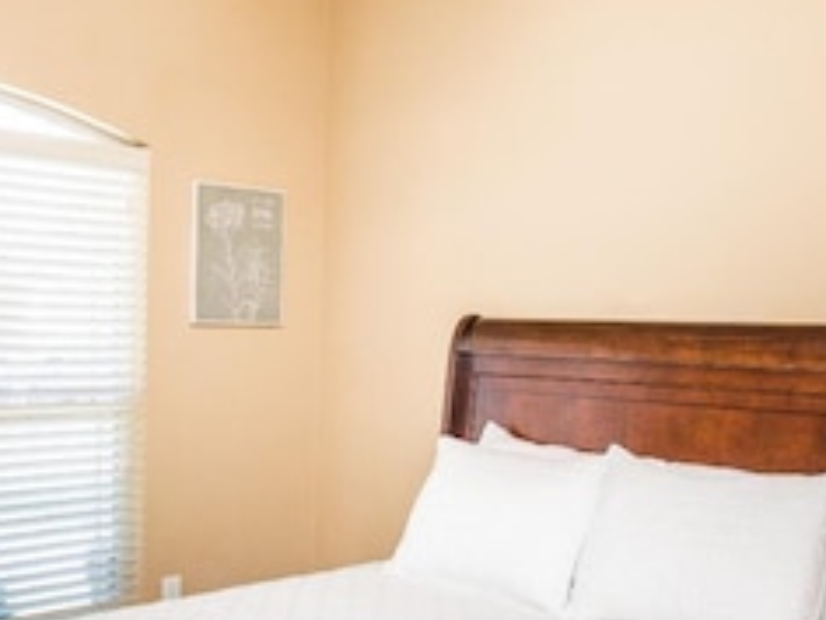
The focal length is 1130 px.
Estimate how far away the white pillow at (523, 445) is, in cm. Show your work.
Opposite edges: (484, 424), (596, 456)
Actual size ≈ 35.6 cm
Size in the image = √((596 − 484)² + (456 − 424)²) = 116 px
Depth = focal length × actual size ÷ size in the image = 1130 × 35.6 ÷ 116 = 346.8 cm
